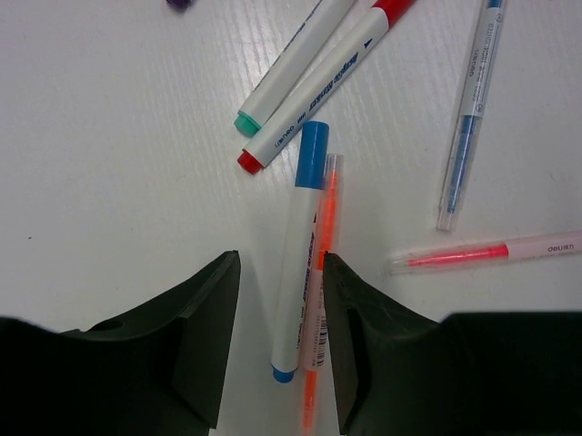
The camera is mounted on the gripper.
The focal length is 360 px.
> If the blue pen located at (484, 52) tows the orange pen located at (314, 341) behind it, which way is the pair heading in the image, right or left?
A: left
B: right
B: right
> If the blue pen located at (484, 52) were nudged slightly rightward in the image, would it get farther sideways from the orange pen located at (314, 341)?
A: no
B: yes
B: yes
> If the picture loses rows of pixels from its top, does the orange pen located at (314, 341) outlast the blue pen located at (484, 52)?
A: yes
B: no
A: yes
